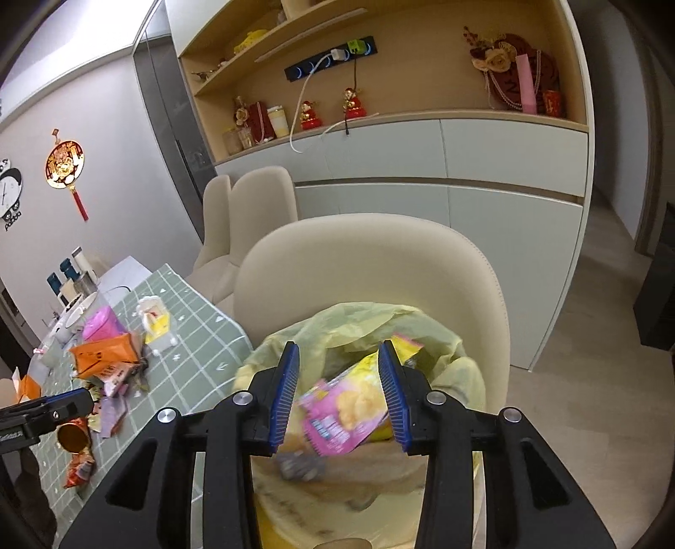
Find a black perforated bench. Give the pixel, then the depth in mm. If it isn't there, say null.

null

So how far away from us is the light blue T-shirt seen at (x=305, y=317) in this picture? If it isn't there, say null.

null

